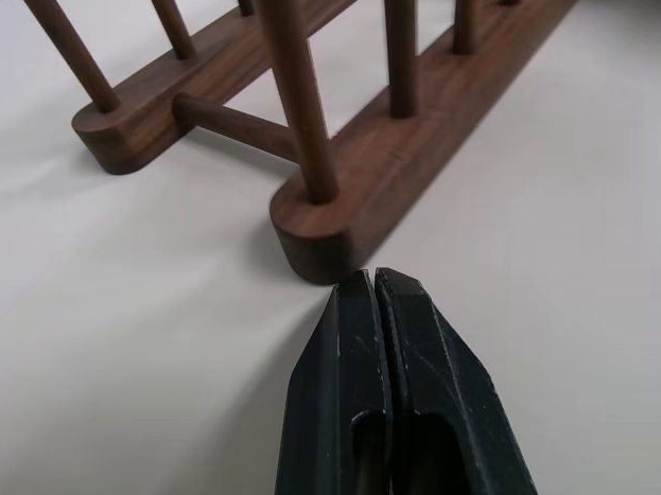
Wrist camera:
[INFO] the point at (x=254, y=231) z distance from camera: 5 inches
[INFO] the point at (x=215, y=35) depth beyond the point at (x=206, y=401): 3 inches
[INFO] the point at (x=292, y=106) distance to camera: 3 inches
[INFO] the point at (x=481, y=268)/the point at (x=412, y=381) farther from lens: The point at (x=481, y=268)
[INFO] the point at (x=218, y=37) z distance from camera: 7 inches
